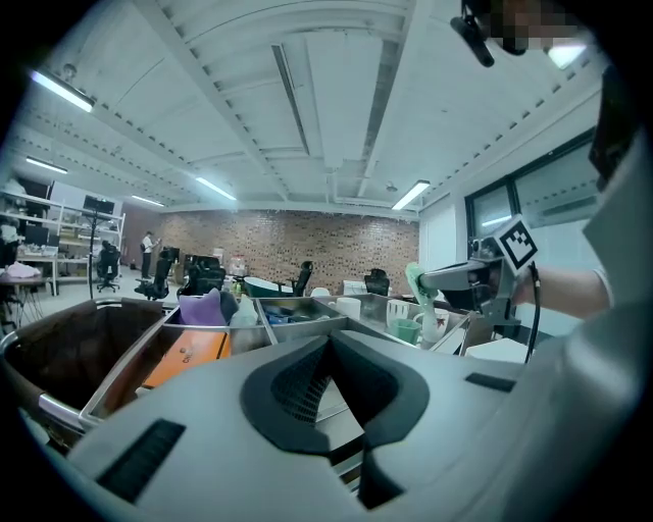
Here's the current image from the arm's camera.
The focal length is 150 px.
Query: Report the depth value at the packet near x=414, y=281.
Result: 0.23 metres.
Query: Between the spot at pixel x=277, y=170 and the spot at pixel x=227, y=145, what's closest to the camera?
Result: The spot at pixel x=227, y=145.
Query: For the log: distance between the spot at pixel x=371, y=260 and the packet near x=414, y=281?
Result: 3.52 metres.
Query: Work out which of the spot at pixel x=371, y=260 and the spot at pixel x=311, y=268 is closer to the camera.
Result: The spot at pixel x=311, y=268.
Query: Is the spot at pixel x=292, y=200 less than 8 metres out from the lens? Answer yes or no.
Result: Yes.
